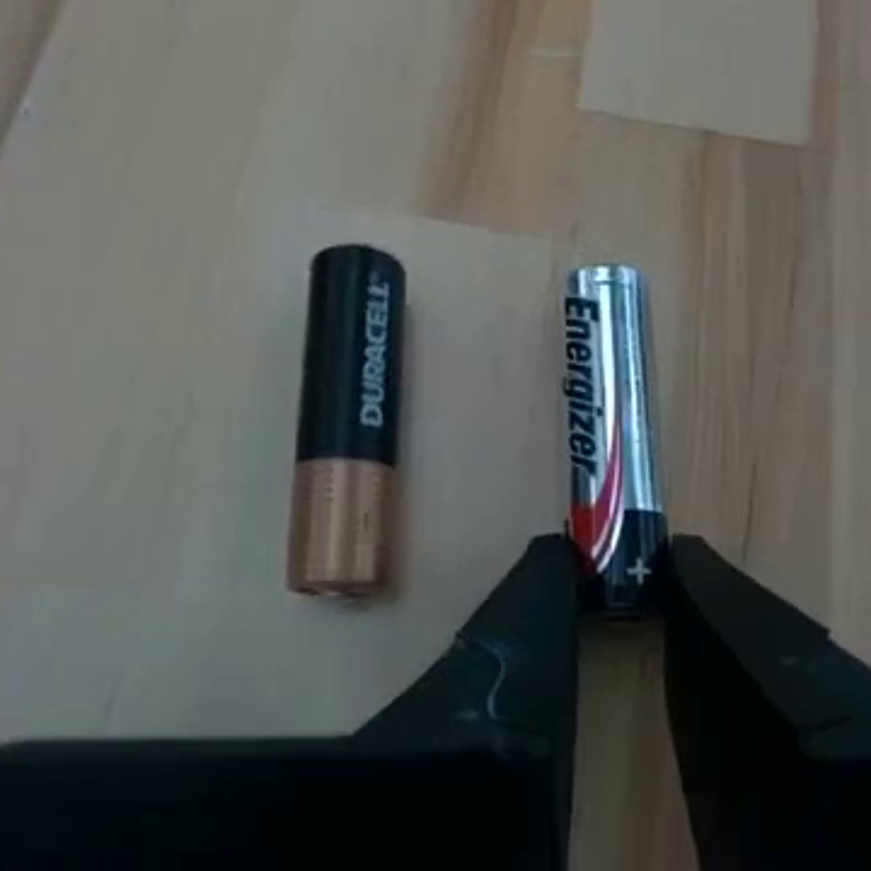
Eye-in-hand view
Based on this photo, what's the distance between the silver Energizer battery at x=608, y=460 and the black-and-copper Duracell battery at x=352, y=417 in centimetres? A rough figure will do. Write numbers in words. Three centimetres.
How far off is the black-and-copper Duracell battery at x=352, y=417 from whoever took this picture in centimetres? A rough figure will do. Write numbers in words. Eleven centimetres.
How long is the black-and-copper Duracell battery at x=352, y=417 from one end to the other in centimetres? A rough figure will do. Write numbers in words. Five centimetres.
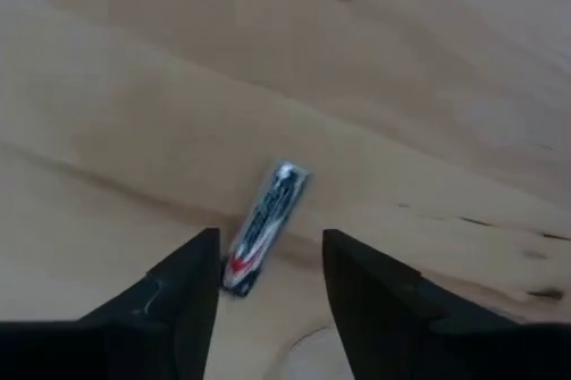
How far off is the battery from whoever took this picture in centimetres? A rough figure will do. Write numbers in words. Thirteen centimetres.
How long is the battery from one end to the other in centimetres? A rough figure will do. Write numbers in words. Five centimetres.
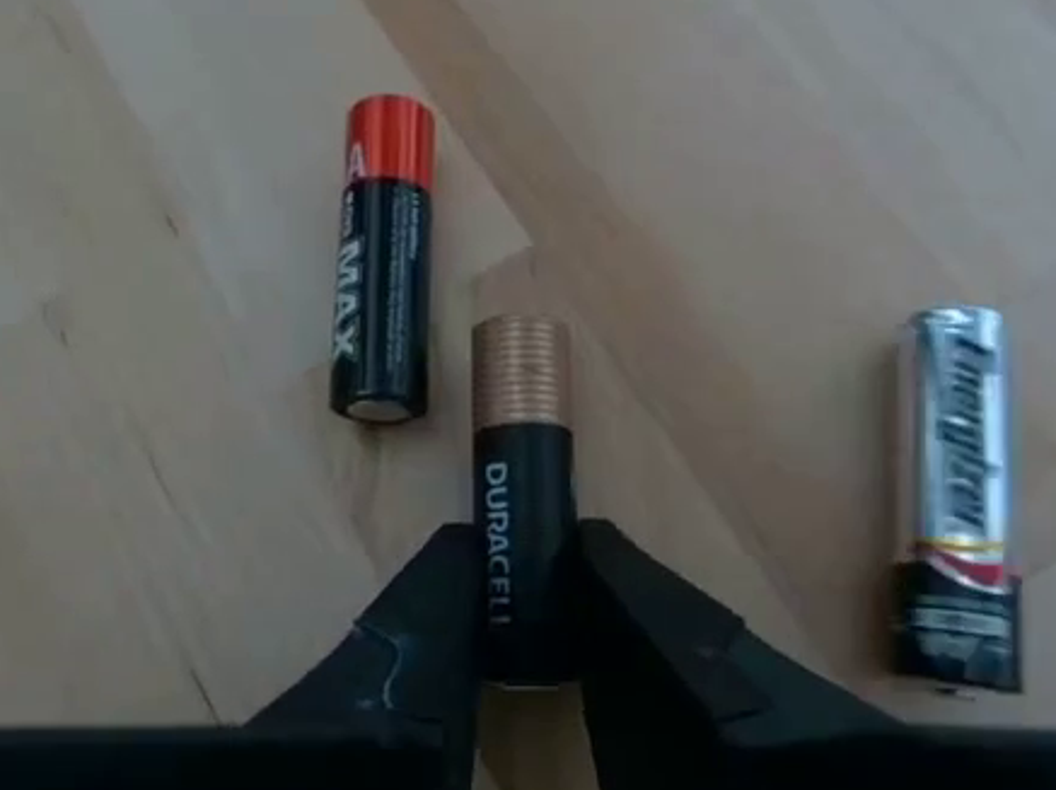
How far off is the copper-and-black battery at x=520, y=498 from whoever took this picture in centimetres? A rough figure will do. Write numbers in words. Ten centimetres.
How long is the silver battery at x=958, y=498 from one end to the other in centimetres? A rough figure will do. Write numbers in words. Five centimetres.
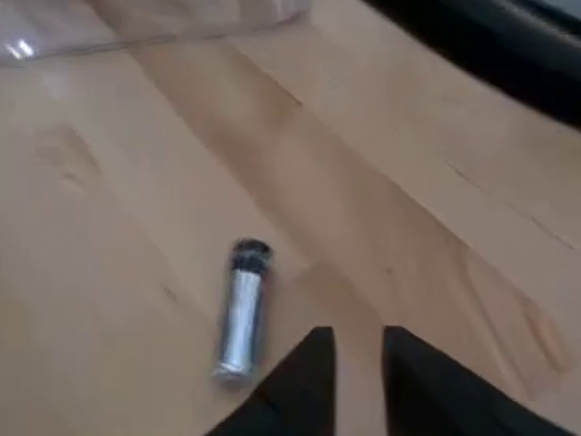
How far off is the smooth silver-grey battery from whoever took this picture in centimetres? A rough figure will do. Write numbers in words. Sixteen centimetres.
